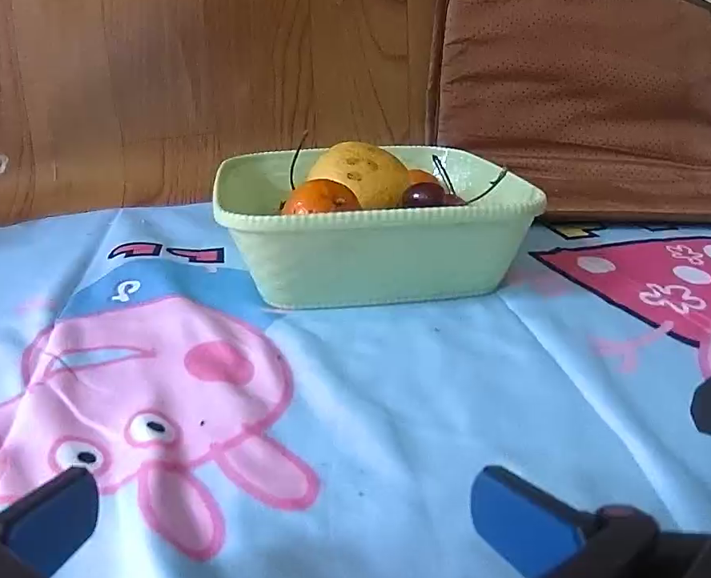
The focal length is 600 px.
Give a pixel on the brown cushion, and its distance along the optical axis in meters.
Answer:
(583, 81), 0.540 meters

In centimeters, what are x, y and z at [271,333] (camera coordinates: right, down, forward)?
(-3.9, 2.1, 28.0)

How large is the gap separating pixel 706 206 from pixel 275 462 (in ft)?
1.52

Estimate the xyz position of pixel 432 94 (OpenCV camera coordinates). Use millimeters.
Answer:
(74, -182, 536)

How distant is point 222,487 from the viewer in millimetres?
187

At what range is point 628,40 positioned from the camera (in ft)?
1.73

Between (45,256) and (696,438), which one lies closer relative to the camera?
(696,438)

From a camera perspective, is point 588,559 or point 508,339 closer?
point 588,559

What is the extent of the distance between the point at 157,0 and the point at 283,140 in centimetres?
17.5

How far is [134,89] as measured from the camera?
48.9 cm

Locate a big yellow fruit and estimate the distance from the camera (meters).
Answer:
(363, 173), 0.340 meters

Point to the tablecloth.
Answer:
(359, 385)

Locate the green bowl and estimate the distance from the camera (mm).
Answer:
[383,257], 286 mm

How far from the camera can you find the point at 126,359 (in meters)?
0.26

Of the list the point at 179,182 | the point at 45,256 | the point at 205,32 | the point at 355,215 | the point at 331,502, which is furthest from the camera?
the point at 179,182

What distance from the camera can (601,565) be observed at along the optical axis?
7.8 centimetres

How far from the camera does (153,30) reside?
0.47 m

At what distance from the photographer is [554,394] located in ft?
0.78

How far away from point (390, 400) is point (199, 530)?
0.09 metres

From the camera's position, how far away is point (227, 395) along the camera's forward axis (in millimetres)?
233

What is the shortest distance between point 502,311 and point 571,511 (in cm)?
20.4
